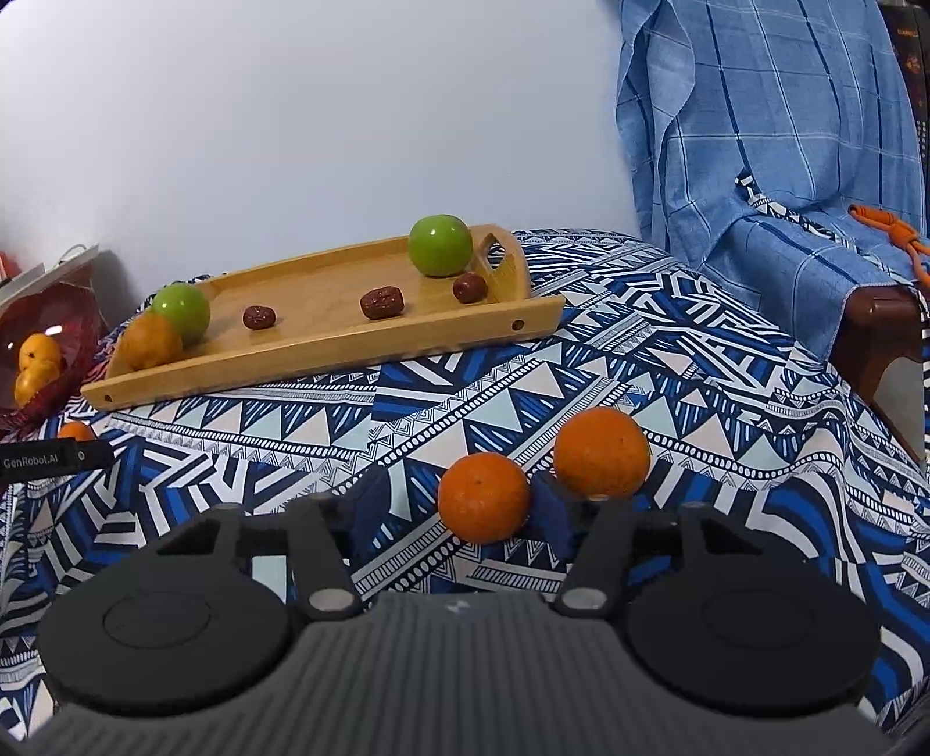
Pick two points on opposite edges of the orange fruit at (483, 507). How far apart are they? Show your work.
Real size ~ 3.4 cm
Edges: (483, 452), (483, 544)
Apparent size = 544 - 452 = 92 px
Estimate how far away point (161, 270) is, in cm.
63.0
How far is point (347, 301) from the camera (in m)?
0.357
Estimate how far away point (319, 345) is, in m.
0.257
